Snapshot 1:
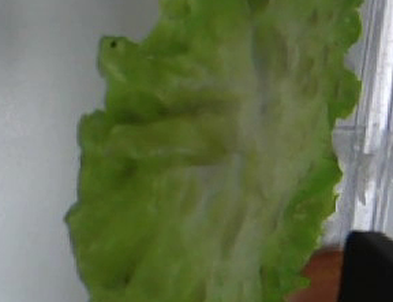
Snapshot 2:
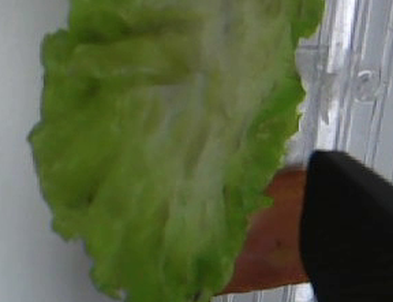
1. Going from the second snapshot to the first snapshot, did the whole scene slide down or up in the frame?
down
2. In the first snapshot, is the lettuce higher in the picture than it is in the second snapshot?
no
